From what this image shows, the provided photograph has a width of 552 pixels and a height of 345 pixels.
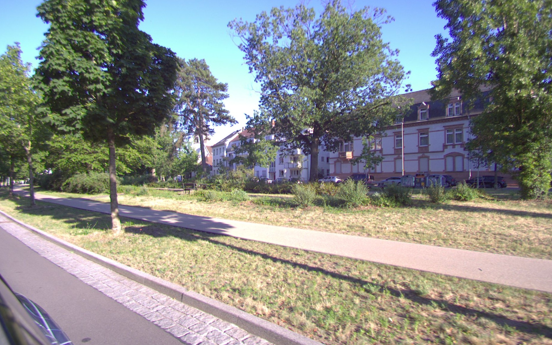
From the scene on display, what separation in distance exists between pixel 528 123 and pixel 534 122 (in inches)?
8.0

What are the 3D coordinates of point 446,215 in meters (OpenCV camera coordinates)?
(5.25, 1.29, 9.02)

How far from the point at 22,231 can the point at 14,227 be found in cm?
149

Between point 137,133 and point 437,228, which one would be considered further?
point 137,133

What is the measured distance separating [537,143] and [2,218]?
75.1 ft

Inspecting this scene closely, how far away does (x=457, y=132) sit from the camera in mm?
40782

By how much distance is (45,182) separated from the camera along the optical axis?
38116 mm

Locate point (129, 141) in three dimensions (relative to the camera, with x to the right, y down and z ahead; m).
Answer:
(-4.06, -0.83, 8.08)

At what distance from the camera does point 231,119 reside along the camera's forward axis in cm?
5171

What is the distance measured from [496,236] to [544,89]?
29.8 feet

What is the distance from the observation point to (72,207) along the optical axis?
643 inches

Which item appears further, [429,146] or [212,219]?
[429,146]

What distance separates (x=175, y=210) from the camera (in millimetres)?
13585

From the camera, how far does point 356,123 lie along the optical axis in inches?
1353

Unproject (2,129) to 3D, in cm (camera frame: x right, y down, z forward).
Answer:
(-1335, -204, 1412)

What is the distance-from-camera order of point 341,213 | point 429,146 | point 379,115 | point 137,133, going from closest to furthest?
point 137,133, point 341,213, point 379,115, point 429,146

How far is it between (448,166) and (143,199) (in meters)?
40.1

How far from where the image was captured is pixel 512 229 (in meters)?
6.95

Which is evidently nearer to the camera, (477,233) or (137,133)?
(477,233)

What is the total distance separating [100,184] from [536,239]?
28.0 m

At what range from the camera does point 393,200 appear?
11038 millimetres

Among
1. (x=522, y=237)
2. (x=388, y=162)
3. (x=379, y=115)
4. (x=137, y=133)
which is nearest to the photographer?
(x=522, y=237)

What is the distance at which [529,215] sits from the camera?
29.1 feet
